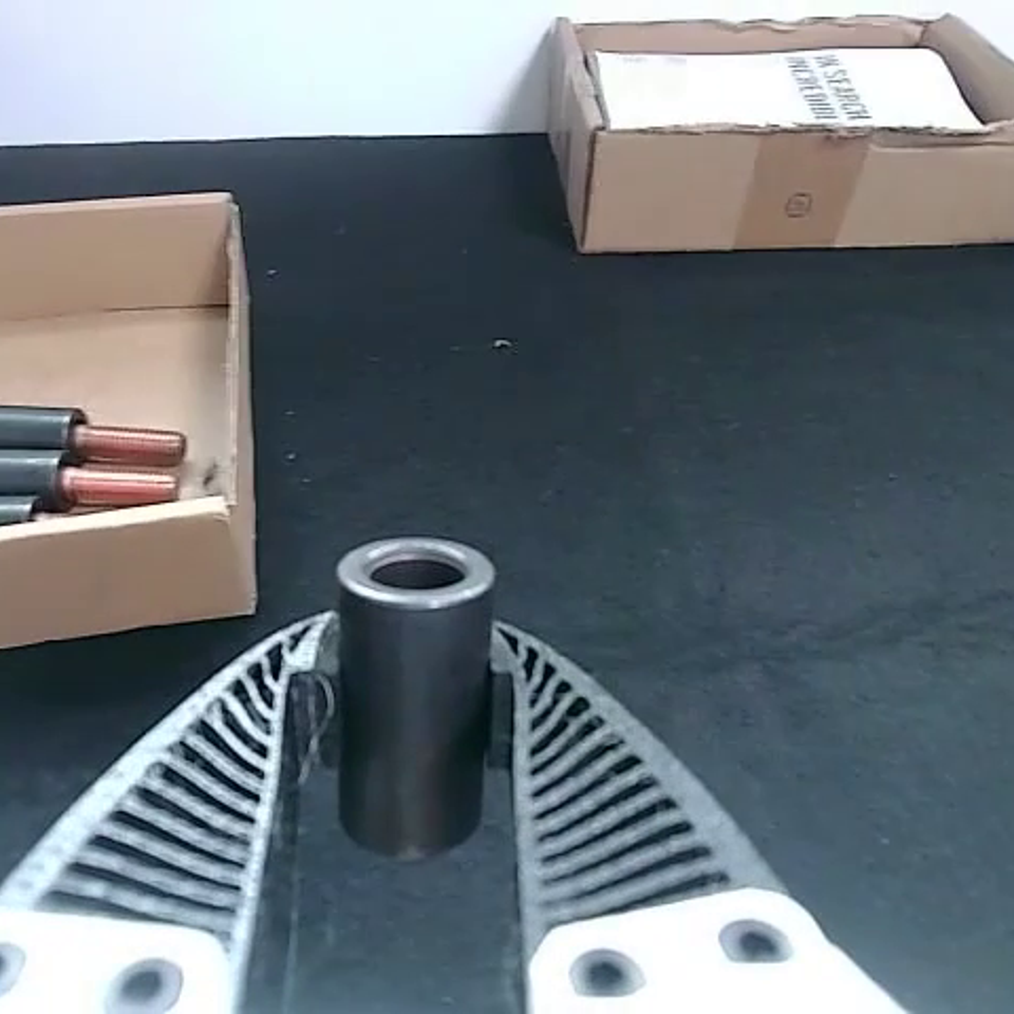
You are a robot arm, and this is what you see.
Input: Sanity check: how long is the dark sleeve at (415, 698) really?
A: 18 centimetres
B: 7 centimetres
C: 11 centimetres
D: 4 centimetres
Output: D: 4 centimetres
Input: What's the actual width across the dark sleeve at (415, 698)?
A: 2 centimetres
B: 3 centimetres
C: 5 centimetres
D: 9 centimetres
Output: A: 2 centimetres
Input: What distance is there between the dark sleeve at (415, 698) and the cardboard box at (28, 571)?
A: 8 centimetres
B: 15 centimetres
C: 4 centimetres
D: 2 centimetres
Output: B: 15 centimetres
